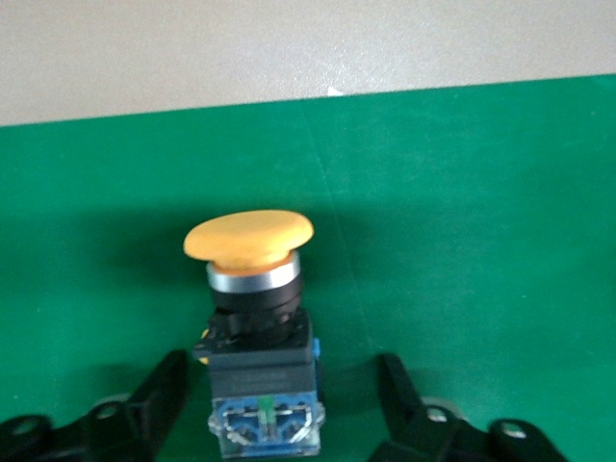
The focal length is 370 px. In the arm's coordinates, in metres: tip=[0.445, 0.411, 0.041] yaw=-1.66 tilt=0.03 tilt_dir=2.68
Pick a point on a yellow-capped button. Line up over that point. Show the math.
Yellow-capped button: at (253, 279)
Where the gripper would land: (285, 368)
Error right in the image ≈ -0.006 m
Error up in the image ≈ 0.053 m
Image right, in the arm's axes = (cos(yaw), sin(yaw)) = (cos(-1.66), sin(-1.66)) = (-0.089, -0.996)
Image up, in the arm's axes = (-sin(yaw), cos(yaw)) = (0.996, -0.089)
Move = error right × image right + error up × image up = -0.006 × (-0.089, -0.996) + 0.053 × (0.996, -0.089) = (0.053, 0.001) m
Target = tip + move = (0.445, 0.411) + (0.053, 0.001) = (0.498, 0.412) m
Distance to move = √(0.053² + 0.001²) = 0.053 m
Lined up to begin with (within 0.02 m)? 0.053 ≥ 0.02, so no
